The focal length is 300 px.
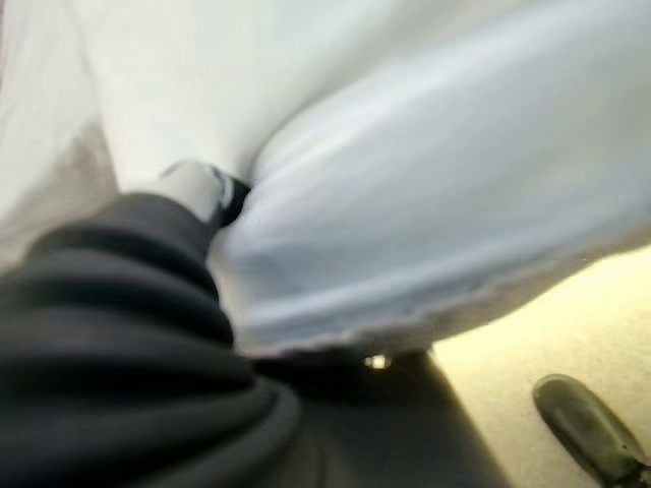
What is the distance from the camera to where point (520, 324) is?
0.376m

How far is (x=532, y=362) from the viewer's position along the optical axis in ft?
1.204

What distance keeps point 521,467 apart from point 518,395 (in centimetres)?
8.5

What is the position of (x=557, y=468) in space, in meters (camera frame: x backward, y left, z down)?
(-0.345, -0.306, 0.262)

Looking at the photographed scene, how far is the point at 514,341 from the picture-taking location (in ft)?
1.240

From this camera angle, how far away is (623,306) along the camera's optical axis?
32.8 cm

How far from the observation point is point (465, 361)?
40.3cm

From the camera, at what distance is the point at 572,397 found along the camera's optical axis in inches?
13.35

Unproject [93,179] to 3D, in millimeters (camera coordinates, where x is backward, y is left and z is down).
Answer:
(-352, 234, -75)

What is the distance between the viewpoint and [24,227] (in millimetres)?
417

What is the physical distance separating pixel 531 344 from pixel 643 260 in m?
0.147

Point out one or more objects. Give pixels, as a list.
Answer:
- sheet (427, 194)

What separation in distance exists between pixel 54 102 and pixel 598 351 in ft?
2.158

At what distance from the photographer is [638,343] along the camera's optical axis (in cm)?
31.9

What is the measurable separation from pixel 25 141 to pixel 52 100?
71 millimetres
